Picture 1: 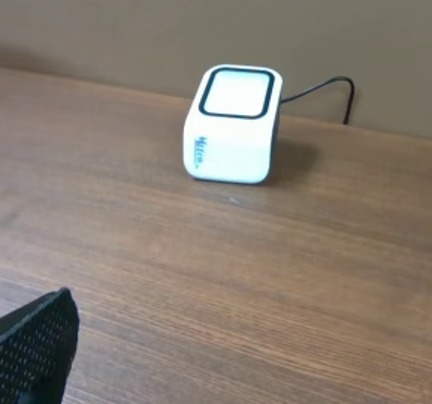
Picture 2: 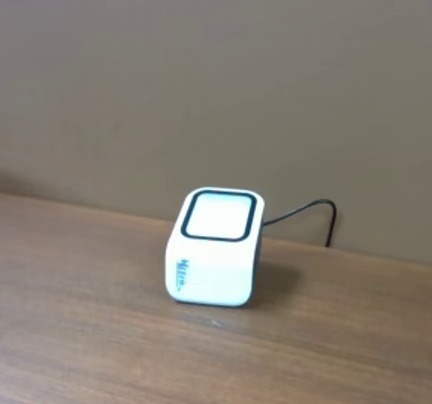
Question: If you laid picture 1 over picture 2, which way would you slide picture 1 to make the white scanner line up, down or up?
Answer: down

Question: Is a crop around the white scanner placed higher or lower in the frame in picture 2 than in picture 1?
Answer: lower

